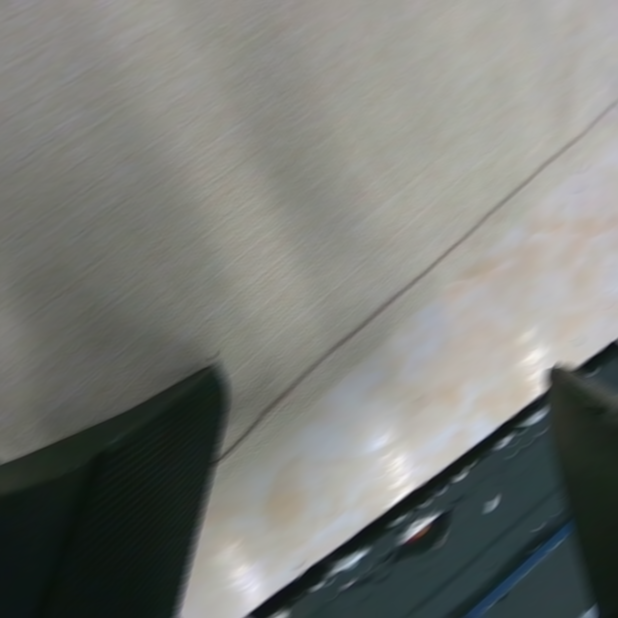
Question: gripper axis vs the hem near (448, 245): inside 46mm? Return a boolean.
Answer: true

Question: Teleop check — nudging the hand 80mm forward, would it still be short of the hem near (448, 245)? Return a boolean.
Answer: false

